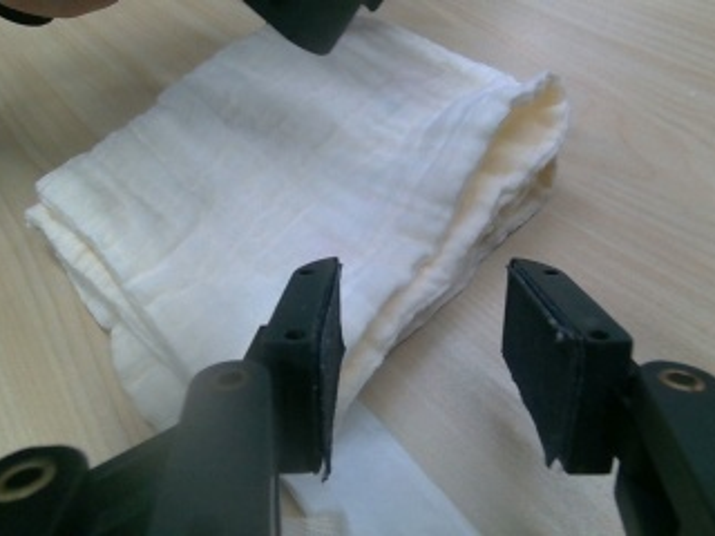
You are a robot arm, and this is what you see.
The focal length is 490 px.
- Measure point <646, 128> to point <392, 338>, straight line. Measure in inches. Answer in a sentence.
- The direct distance between point <646, 128> and point <392, 338> works out to 4.9 inches.
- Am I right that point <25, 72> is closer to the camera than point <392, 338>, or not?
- no
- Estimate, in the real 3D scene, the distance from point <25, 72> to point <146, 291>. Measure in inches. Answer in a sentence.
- From point <25, 72> to point <146, 291> it is 7.7 inches.
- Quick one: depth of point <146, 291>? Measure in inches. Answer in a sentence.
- From where the picture was taken, point <146, 291> is about 5.8 inches away.
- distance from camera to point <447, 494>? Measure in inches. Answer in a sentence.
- From the look of it, point <447, 494> is 4.7 inches from the camera.
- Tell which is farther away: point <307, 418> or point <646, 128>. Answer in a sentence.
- In terms of distance to the camera, between point <307, 418> and point <646, 128> the larger belongs to point <646, 128>.
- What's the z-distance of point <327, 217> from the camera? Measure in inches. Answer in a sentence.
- From the look of it, point <327, 217> is 5.9 inches from the camera.
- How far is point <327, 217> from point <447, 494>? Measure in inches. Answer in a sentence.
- Going straight from point <327, 217> to point <447, 494> covers 3.3 inches.
